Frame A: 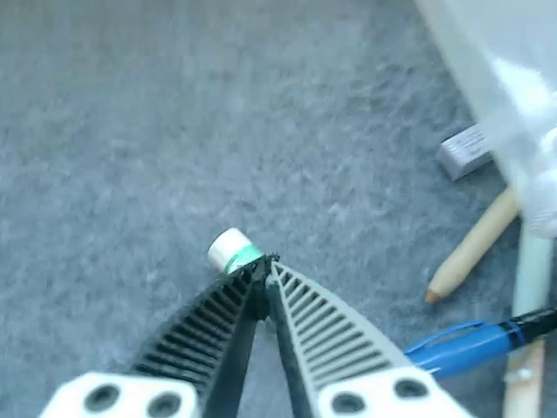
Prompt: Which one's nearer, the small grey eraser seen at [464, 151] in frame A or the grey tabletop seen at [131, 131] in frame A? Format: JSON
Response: {"value": "small grey eraser"}

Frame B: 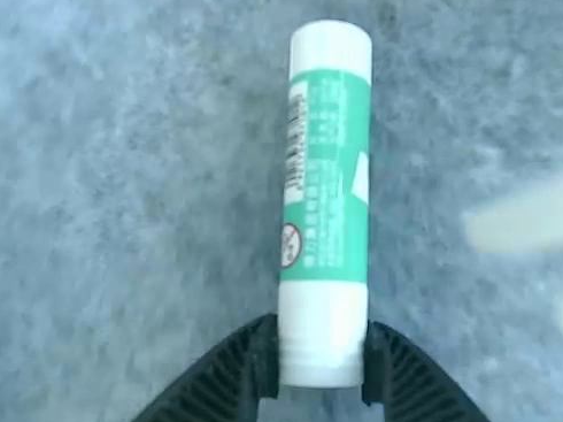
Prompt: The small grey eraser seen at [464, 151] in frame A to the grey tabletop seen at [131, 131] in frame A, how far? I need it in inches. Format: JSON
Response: {"value_in": 7.2}

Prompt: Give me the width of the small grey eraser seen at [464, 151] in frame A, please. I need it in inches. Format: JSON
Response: {"value_in": 1.0}

